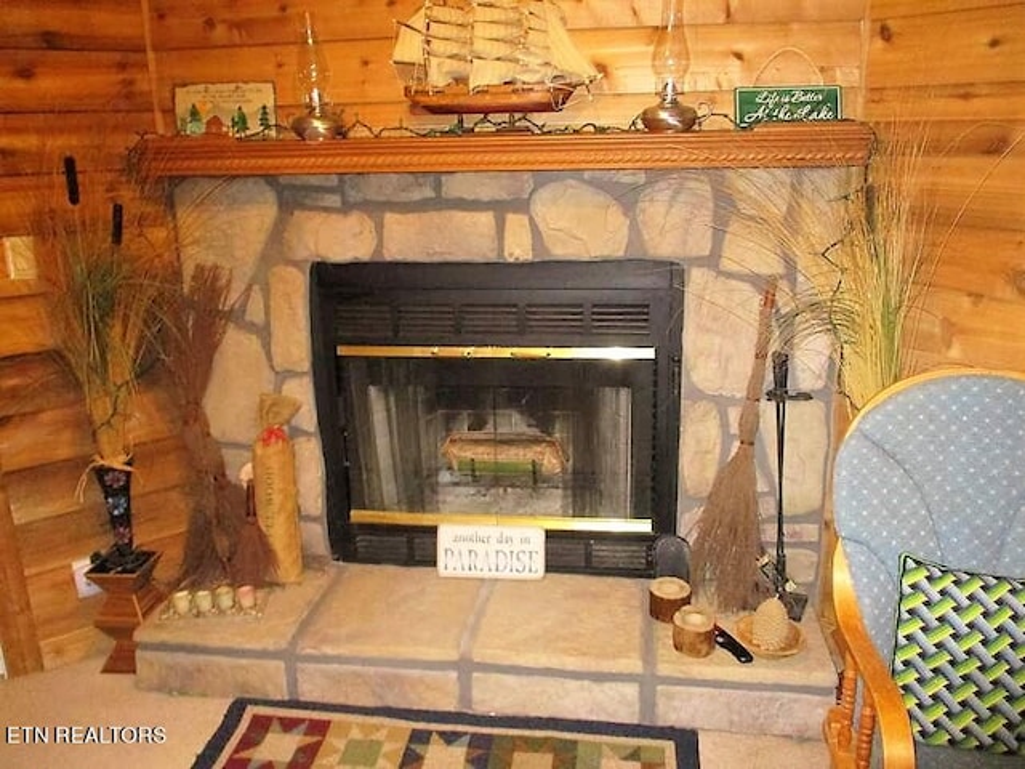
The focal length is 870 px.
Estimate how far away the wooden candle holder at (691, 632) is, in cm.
219.3
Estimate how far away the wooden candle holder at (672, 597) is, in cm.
234.0
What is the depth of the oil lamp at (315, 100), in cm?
229.9
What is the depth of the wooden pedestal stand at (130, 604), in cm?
244.9
